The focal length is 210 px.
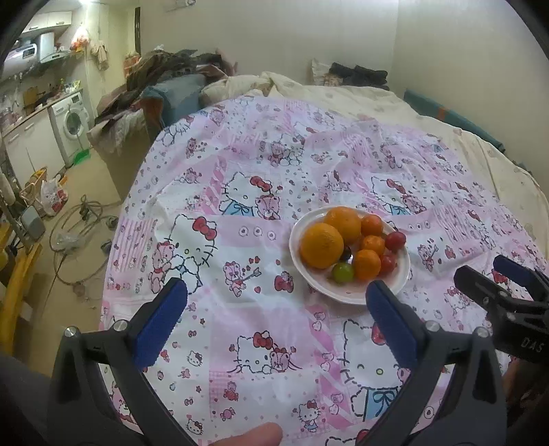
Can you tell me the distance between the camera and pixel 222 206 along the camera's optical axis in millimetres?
353

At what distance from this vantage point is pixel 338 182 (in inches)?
17.72

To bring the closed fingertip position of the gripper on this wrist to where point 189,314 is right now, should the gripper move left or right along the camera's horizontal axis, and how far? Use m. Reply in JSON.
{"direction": "left", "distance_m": 0.100}

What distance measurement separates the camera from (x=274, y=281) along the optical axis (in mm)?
274

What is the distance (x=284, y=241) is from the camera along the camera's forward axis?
1.069ft

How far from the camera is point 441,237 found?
0.33 metres

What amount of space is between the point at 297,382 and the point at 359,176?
45.6cm

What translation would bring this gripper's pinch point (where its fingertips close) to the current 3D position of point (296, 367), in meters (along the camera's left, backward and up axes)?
(-0.023, -0.064, -0.130)

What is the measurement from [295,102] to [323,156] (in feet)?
1.25

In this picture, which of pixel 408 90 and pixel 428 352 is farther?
pixel 408 90

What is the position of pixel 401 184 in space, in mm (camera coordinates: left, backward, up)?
(-312, -454, 88)

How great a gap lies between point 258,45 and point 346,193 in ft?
4.63

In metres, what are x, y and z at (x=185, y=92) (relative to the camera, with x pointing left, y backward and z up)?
(0.260, -0.488, 0.369)

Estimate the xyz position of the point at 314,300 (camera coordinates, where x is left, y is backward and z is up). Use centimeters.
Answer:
(-5.1, -26.2, -10.6)

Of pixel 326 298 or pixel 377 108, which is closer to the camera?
pixel 326 298

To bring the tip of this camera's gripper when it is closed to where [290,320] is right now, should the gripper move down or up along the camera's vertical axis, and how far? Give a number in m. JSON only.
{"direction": "down", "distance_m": 0.088}

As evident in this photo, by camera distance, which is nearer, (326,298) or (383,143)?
(326,298)

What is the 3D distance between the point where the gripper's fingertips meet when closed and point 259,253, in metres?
0.17

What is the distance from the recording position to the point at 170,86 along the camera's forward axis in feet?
1.30

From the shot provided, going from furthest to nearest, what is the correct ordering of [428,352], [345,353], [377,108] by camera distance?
[377,108]
[345,353]
[428,352]

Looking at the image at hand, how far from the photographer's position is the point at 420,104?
1.05 metres

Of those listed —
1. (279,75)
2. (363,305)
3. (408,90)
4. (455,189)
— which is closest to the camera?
(363,305)

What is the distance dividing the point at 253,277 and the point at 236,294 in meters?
0.03

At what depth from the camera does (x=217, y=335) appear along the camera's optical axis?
0.21m

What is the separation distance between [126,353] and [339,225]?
12.03 inches

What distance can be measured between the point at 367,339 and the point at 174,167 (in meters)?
0.46

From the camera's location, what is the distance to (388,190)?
0.44m
